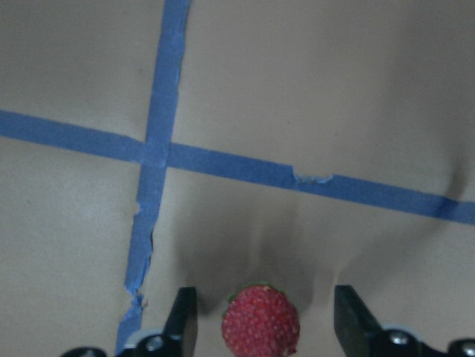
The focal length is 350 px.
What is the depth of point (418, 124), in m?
0.132
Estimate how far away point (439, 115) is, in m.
0.132
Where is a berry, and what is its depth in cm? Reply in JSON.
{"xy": [260, 326], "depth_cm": 12.6}
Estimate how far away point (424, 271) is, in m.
0.149
